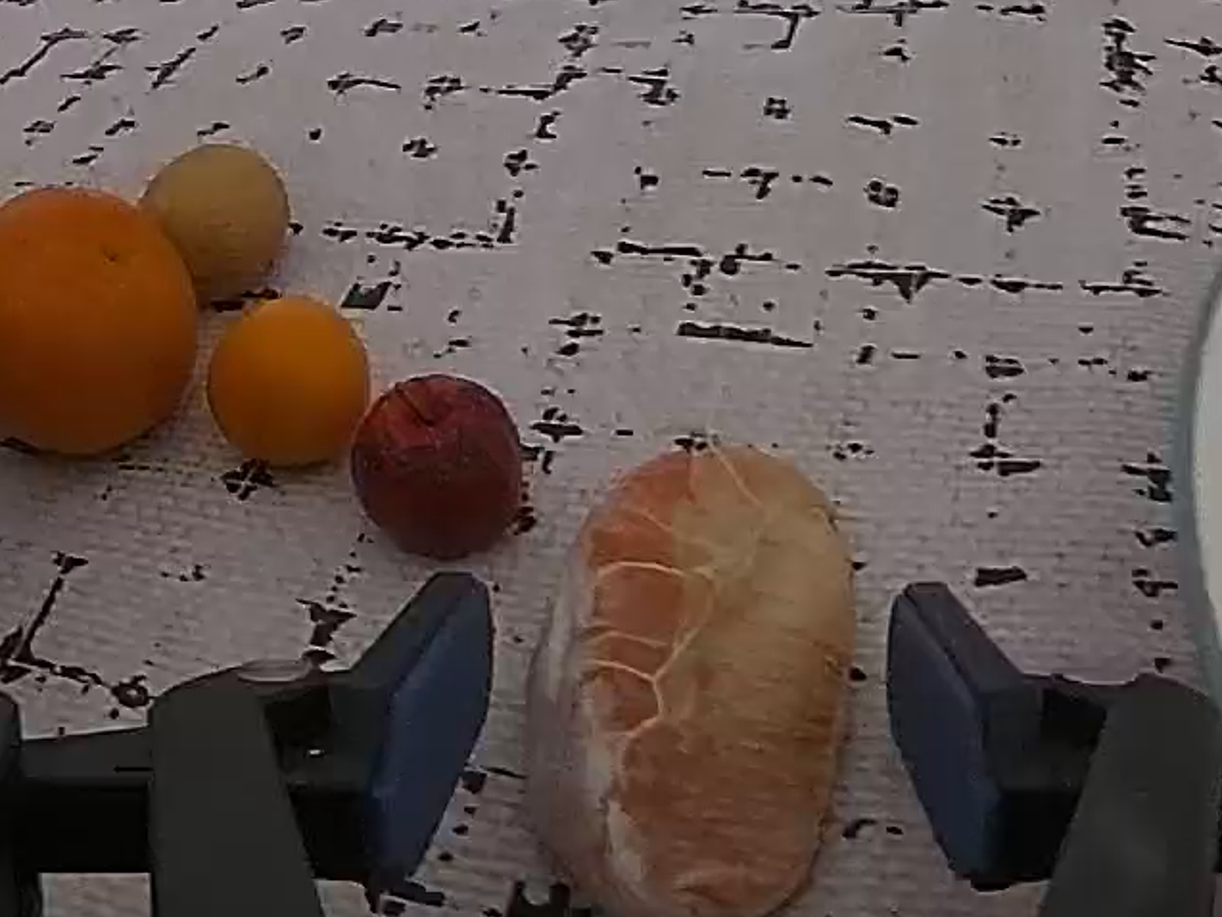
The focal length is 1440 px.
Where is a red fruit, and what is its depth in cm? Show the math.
Pixel: (432, 451)
Edges: (352, 467), (522, 467)
Size in pixels = 522 - 352 = 170 px
Physical size ~ 2.4 cm
Distance = focal length * physical size / size in pixels = 1440 * 2.4 / 170 = 20.3 cm
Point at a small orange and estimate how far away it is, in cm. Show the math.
Pixel: (282, 380)
Edges: (288, 298), (288, 467)
Size in pixels = 467 - 298 = 169 px
Physical size ~ 2.5 cm
Distance = focal length * physical size / size in pixels = 1440 * 2.5 / 169 = 21.3 cm
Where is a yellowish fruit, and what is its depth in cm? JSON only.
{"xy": [219, 200], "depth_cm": 23.3}
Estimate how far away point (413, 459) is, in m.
0.189
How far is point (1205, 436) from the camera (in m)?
0.152
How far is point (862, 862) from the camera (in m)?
0.155
